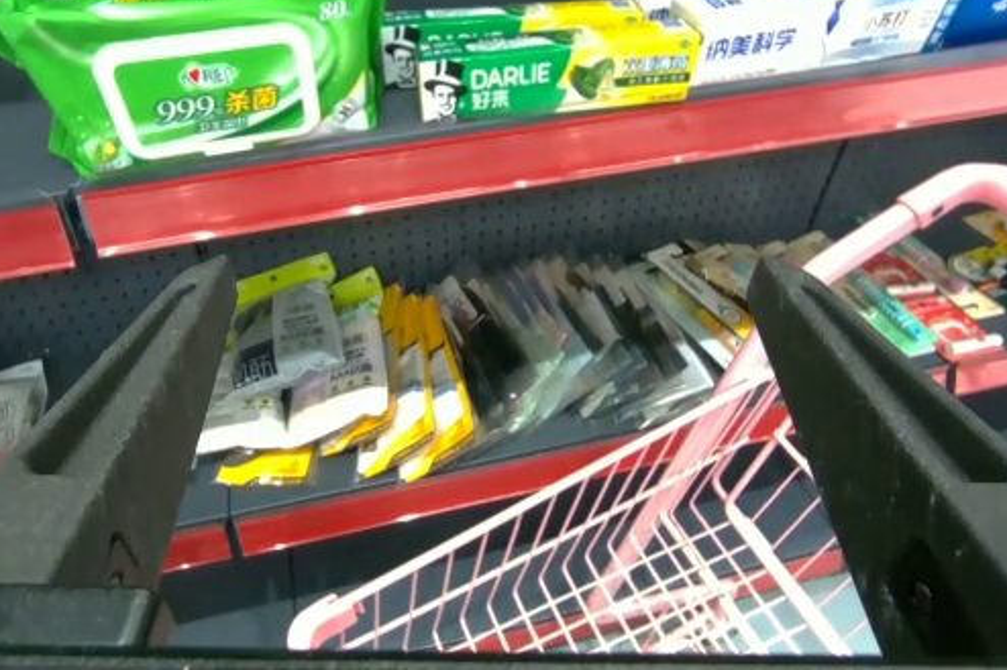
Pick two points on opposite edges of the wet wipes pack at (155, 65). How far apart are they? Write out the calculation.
Physical size ≈ 18.7 cm
Opposite edges: (34, 84), (379, 32)
Size in pixels = √((379 - 34)² + (84 - 32)²) = 349 px
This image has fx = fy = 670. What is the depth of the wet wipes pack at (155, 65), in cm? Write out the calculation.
Depth = focal length · physical size / size in pixels = 670 · 18.7 / 349 = 35.9 cm
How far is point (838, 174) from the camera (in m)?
0.95
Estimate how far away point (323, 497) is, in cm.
70.6
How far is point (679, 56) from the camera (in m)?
0.43
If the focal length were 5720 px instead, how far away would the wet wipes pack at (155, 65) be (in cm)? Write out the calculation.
Depth = focal length · physical size / size in pixels = 5720 · 18.7 / 349 = 306.5 cm
